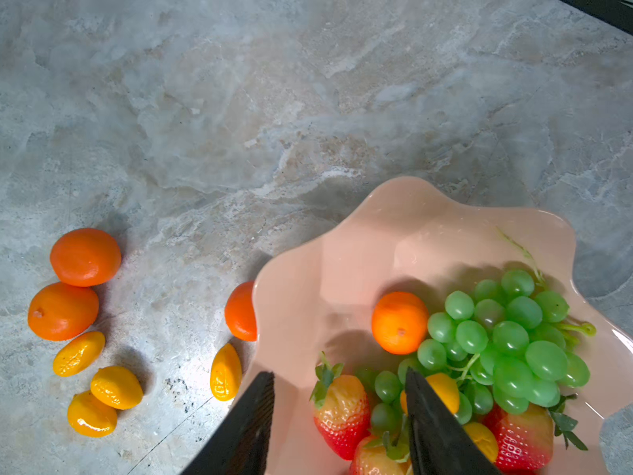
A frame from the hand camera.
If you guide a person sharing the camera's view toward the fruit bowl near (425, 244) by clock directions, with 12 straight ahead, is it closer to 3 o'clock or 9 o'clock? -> 3 o'clock
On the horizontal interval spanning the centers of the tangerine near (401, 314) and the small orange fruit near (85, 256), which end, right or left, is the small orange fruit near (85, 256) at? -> left
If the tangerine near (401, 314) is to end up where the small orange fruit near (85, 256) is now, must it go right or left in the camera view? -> left
